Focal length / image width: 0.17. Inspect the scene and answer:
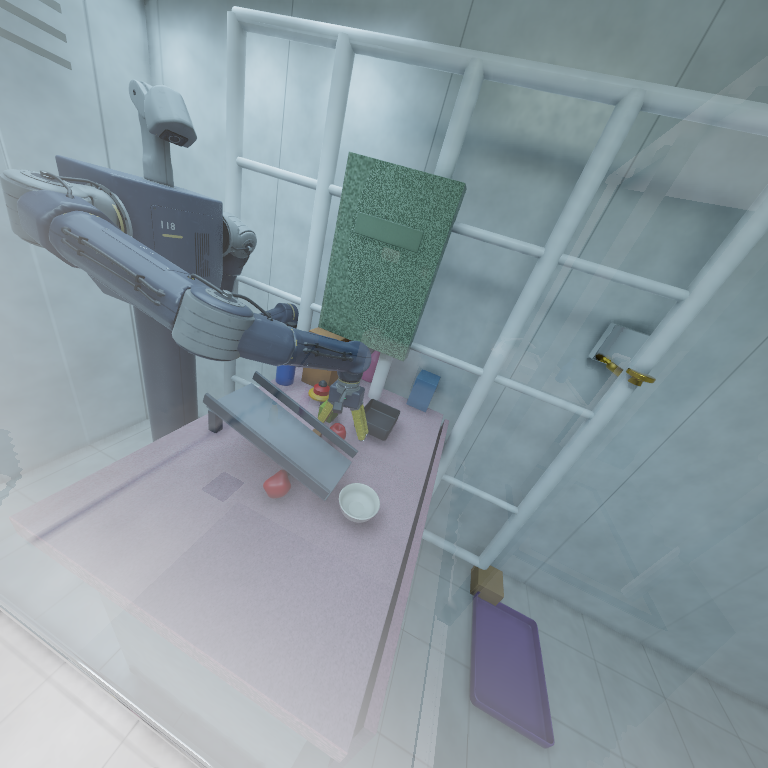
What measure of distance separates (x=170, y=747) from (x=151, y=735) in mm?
65

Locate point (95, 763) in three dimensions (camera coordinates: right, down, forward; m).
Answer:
(-0.758, 0.997, 0.718)

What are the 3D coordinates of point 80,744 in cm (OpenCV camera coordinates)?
(-81.6, 96.9, 73.5)

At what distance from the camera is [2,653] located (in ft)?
2.704

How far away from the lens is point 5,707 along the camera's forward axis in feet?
2.462

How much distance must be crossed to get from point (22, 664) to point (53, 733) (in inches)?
9.06

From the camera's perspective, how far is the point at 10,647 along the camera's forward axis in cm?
83.7

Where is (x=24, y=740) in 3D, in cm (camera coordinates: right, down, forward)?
(-94.4, 93.6, 71.8)

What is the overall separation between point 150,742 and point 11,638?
1.824 ft

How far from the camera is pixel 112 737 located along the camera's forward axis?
2.482 feet

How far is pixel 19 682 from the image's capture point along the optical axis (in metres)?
0.790

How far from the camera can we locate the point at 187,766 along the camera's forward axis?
0.751m

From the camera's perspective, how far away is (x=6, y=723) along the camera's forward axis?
731mm

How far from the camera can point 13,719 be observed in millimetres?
739

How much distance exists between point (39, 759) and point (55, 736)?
0.121 feet

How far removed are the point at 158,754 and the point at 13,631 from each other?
2.002ft

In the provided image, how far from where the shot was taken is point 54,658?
843 mm
